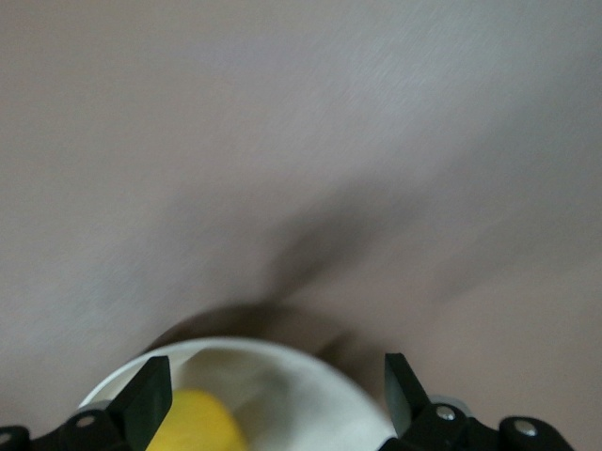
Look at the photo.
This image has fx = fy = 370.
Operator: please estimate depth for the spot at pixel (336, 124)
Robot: 18.3 centimeters
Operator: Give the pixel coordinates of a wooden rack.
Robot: Wooden rack not visible
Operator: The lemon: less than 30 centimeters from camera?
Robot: Yes
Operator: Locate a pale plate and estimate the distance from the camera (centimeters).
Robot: (301, 384), 19.7 centimeters
